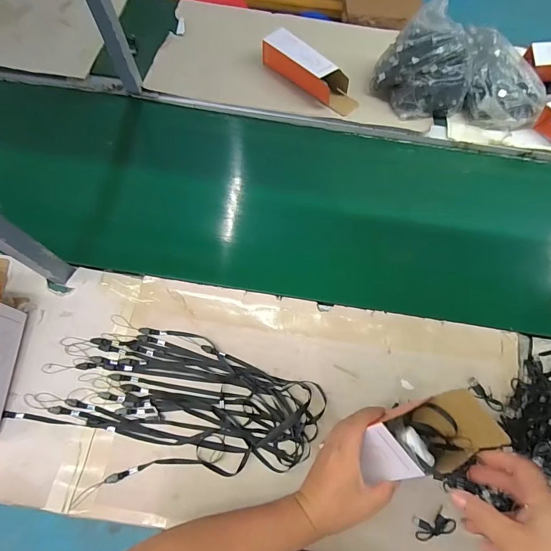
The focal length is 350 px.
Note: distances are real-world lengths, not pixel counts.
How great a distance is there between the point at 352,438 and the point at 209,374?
250 millimetres

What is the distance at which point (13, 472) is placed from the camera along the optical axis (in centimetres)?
49.4

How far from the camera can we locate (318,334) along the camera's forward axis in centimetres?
58.1

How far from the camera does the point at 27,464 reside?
0.503 m

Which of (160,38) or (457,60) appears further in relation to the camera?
(160,38)

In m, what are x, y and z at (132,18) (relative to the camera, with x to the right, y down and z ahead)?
(-0.329, -0.591, 0.813)

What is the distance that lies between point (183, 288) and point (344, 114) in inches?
19.74

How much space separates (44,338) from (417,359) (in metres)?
0.598

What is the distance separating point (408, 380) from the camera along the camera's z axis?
1.860ft

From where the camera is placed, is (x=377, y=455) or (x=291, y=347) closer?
(x=377, y=455)

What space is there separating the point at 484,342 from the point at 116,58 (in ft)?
2.761

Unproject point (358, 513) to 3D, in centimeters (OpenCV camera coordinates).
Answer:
(8.6, 24.7, 36.7)

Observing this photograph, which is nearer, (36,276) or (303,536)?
(303,536)

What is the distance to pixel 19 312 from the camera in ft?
1.763

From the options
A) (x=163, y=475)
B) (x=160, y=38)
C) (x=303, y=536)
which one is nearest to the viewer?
(x=303, y=536)

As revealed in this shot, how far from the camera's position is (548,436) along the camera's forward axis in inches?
19.85

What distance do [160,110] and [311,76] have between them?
1.079 ft

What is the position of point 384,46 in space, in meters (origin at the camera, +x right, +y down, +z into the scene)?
(0.239, -0.504, 0.778)

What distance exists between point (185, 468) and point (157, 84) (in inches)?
29.83

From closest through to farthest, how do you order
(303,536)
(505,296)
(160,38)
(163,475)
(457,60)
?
(303,536) → (163,475) → (457,60) → (160,38) → (505,296)

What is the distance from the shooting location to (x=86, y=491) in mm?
471

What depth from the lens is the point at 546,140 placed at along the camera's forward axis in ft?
2.470

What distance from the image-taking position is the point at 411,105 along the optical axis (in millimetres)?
747
